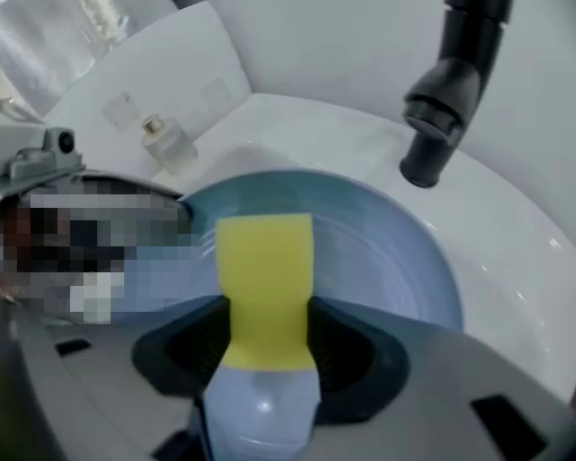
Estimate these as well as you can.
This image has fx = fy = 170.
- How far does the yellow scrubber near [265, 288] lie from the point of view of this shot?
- 9.7 cm
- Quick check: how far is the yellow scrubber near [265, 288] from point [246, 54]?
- 41.1 cm
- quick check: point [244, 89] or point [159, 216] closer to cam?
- Point [159, 216]
